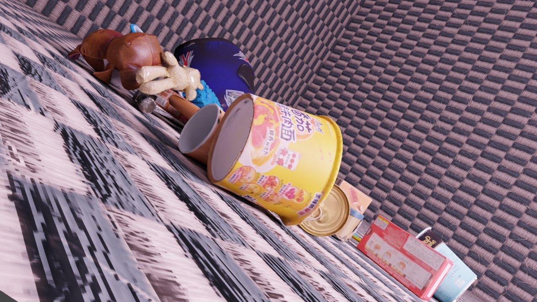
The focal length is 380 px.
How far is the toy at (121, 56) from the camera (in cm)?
76.3
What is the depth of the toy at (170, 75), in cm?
71.6
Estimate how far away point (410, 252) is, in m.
0.644
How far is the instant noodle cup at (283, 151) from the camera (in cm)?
44.9
